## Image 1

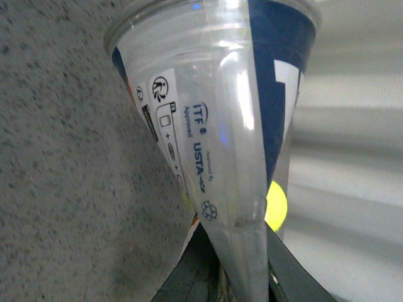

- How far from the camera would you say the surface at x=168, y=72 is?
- 6.4 cm
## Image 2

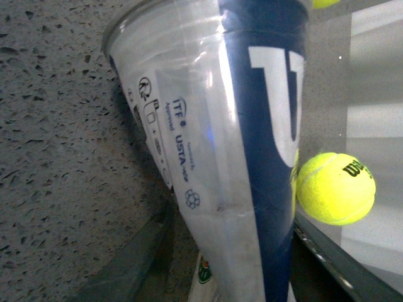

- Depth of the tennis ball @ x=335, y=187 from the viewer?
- 20.5 cm
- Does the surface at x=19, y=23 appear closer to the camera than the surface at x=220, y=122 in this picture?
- nope
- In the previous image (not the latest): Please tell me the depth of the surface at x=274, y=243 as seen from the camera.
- 7.4 cm
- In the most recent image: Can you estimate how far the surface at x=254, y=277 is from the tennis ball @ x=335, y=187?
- 16.9 cm
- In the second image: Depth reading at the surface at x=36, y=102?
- 8.6 cm
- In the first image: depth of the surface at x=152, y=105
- 6.9 cm
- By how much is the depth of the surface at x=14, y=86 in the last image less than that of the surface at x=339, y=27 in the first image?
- 29.3 cm
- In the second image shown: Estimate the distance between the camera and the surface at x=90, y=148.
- 10.1 cm
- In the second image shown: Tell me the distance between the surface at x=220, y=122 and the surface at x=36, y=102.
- 6.8 cm
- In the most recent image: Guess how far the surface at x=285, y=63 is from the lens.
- 6.2 cm
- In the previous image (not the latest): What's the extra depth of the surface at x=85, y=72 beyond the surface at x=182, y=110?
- 7.8 cm
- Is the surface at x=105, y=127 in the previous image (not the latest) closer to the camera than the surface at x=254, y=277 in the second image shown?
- nope
